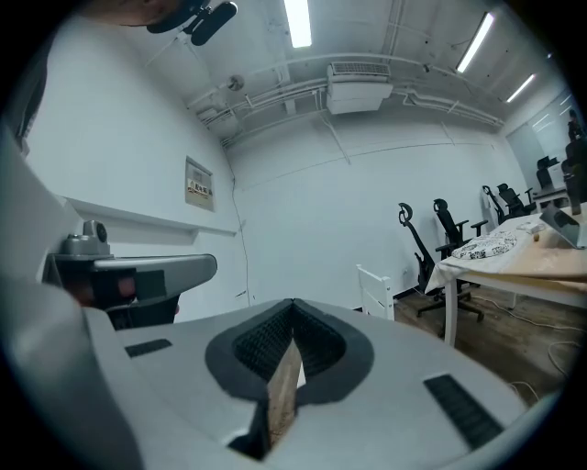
**Question:** Could you estimate how far pixel <243, 166> is from the camera?
**Answer:** Pixel <243, 166> sits about 190cm away.

**Question:** Assess if pixel <304, 146> is at a larger distance from the camera than pixel <204, 224>. (Y/N)
**Answer:** Y.

**Question:** How far is pixel <303, 161> from where the picture was taken?
**Answer:** Looks like 177cm.

